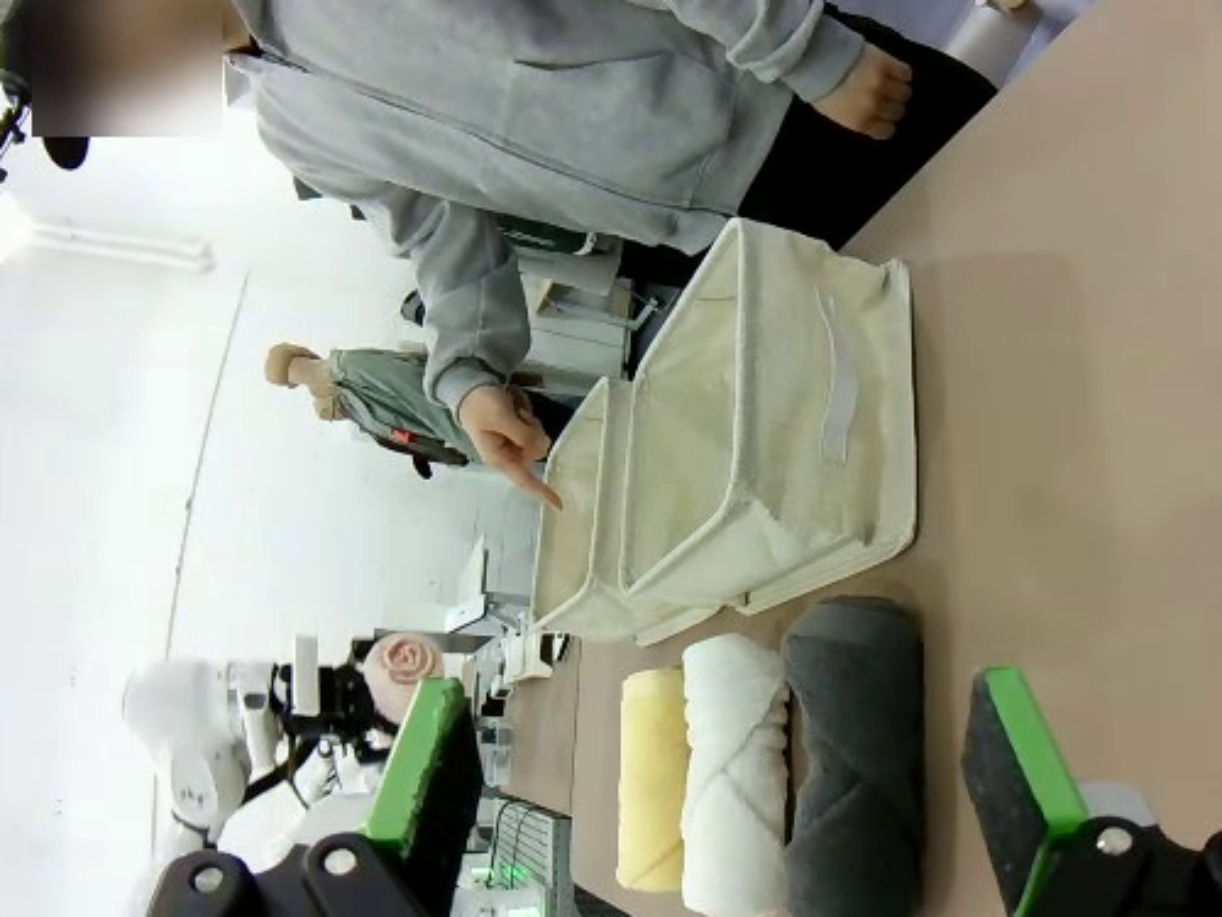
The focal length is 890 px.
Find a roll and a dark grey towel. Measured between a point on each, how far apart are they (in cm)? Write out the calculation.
Roll: at (739, 698), depth ~ 63.9 cm
Dark grey towel: at (851, 654), depth ~ 50.8 cm
Gap in the image plane ~ 9.0 cm
Depth gap = 63.9 - 50.8 = 13.1 cm
Straight-line distance = sqrt(gap in the image plane**2 + depth gap**2) = sqrt(9.0**2 + 13.1**2) = 15.9 cm
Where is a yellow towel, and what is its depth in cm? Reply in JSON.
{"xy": [651, 788], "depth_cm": 78.6}
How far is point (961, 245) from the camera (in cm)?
57.1
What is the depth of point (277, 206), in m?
5.25
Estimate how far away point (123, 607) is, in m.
4.35
